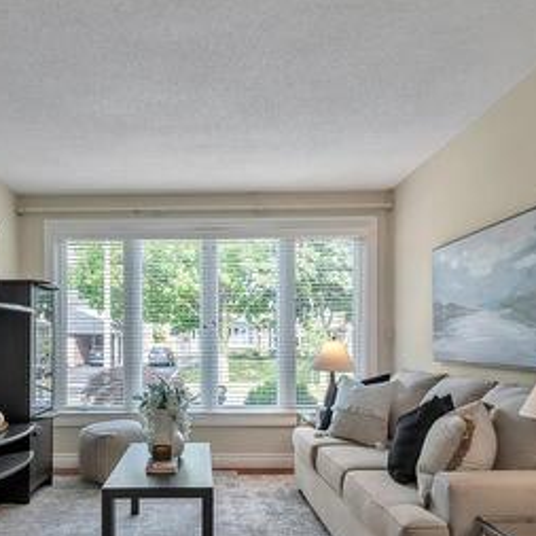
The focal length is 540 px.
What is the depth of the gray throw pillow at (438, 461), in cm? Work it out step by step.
Edges: (469, 420), (416, 489)
Physical size ≈ 37.1 cm
Size in the image = √((469 − 416)² + (489 − 420)²) = 87 px
Depth = focal length × physical size / size in the image = 540 × 37.1 / 87 = 230.3 cm
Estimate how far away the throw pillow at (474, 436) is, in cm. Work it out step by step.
Edges: (477, 400), (472, 470)
Physical size ≈ 29.2 cm
Size in the image = √((477 − 472)² + (470 − 400)²) = 70 px
Depth = focal length × physical size / size in the image = 540 × 29.2 / 70 = 225.3 cm
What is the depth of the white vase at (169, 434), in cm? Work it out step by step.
Edges: (172, 414), (173, 457)
Physical size ≈ 25.2 cm
Size in the image = √((173 − 172)² + (457 − 414)²) = 43 px
Depth = focal length × physical size / size in the image = 540 × 25.2 / 43 = 316.5 cm
